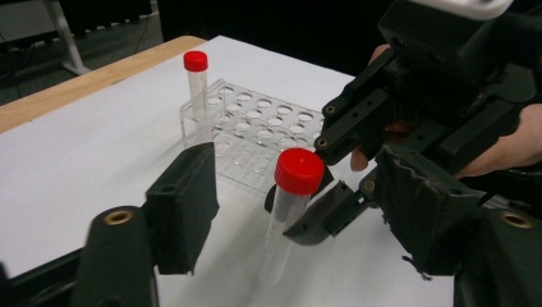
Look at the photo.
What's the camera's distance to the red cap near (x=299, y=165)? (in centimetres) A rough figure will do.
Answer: 12
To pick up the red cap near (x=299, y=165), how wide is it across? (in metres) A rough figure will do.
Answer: 0.02
